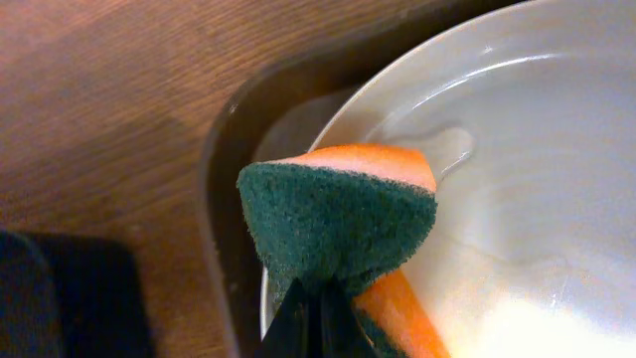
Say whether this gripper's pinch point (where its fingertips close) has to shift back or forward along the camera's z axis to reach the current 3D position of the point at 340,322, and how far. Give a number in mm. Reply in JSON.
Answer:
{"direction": "back", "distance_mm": 29}

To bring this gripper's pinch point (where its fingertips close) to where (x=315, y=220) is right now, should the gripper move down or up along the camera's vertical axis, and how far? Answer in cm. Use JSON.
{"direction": "up", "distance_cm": 2.3}

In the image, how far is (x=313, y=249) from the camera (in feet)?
0.29

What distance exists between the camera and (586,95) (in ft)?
0.37

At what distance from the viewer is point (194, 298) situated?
145 millimetres

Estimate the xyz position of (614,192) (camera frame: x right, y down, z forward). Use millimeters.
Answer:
(100, 4, 108)

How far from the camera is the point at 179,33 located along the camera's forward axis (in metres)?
0.16

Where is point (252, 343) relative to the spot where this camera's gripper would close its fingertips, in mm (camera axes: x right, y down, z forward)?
(-27, 35, 39)

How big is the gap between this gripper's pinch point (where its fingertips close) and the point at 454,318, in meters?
0.06

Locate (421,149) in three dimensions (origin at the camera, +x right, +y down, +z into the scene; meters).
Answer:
(0.040, -0.012, 0.125)

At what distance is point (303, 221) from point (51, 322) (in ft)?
0.50

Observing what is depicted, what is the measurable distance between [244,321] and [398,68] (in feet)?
0.39

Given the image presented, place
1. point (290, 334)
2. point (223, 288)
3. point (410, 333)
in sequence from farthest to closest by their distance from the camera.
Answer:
point (223, 288) → point (410, 333) → point (290, 334)

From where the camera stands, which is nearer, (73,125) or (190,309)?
(190,309)

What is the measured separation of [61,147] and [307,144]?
0.449ft

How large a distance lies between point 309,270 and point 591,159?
0.10 meters

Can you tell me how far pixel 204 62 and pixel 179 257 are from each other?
0.304ft

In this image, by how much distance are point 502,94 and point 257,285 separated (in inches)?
4.84

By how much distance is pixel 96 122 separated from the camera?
0.17 metres

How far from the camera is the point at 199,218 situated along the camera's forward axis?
5.78 inches

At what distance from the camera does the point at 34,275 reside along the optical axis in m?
0.16

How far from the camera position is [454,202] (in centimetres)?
12.0

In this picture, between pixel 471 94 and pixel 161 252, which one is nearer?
pixel 471 94

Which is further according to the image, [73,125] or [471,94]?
[73,125]

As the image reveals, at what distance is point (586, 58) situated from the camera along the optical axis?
0.11 metres

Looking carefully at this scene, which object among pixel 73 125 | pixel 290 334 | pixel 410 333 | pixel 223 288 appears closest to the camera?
pixel 290 334

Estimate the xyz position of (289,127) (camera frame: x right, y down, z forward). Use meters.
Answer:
(-0.013, -0.023, 0.141)
